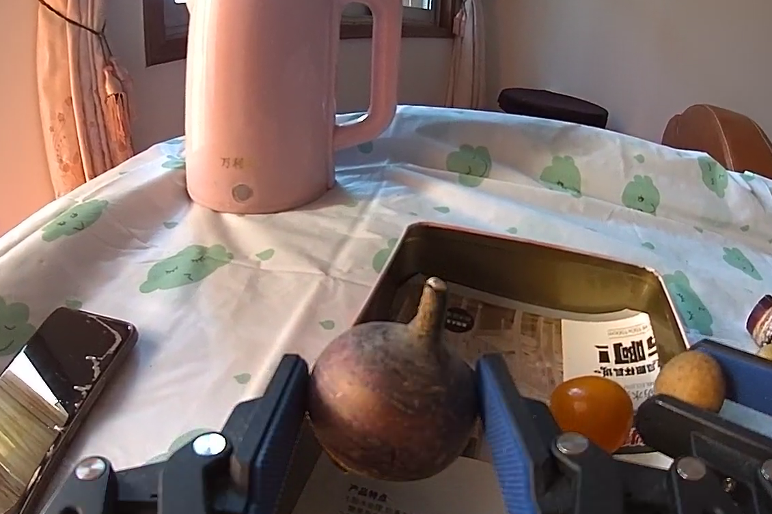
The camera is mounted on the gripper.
Seen from the camera, does reaching the pink kettle from its left put the hand between the brown gourd-shaped fruit at [393, 405] and the pink kettle?
=> no
Looking at this photo, which side of the brown gourd-shaped fruit at [393, 405] holds the pink kettle, left or right?
=> left
To move the small orange at [591, 405] farther from the middle of the picture, which way would it have to go, left or right?
=> right
Under the convention that brightness falls off with distance from the lens in a depth image, which object shows up more dimly, the pink kettle or the small orange at [591, 405]?
=> the pink kettle
Starting from the middle of the photo, should the arm slide left or right to touch the small orange at [591, 405]?
=> right
If the true camera distance of the small orange at [591, 405] were mistakenly recorded as the distance of the pink kettle, would the recorded value for the pink kettle be too high or too low?
=> too low
